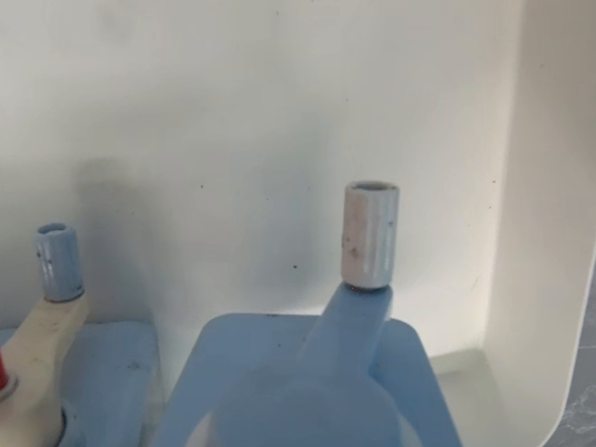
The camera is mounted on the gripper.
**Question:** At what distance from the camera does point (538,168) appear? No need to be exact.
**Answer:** 16 cm

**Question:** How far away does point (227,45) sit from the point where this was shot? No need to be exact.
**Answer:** 15 cm

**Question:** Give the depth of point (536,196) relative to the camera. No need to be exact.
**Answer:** 16 cm

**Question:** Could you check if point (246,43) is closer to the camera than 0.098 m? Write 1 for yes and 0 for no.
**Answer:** 0

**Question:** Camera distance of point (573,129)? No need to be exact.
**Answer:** 15 cm

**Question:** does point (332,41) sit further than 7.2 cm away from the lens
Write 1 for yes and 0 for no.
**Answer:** 1

